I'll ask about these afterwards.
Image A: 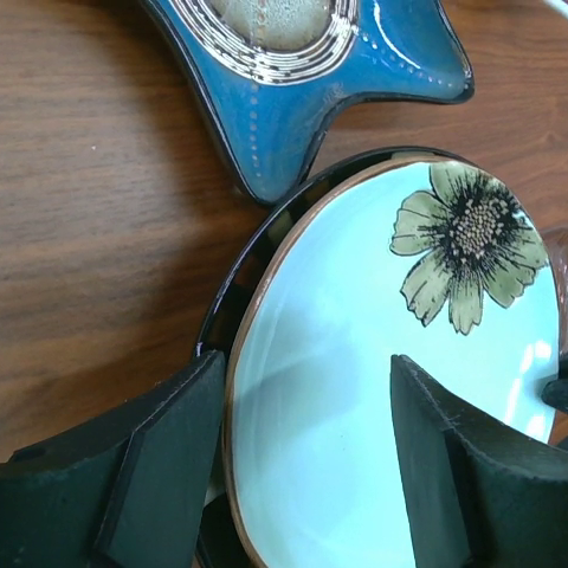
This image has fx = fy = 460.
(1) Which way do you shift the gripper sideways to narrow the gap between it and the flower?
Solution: Right
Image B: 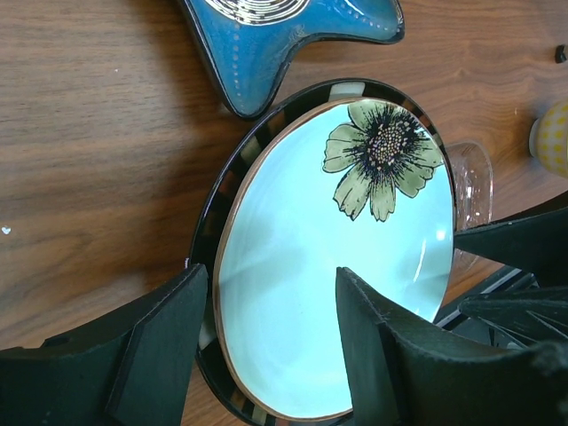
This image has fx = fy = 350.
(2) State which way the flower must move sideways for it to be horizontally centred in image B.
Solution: Left
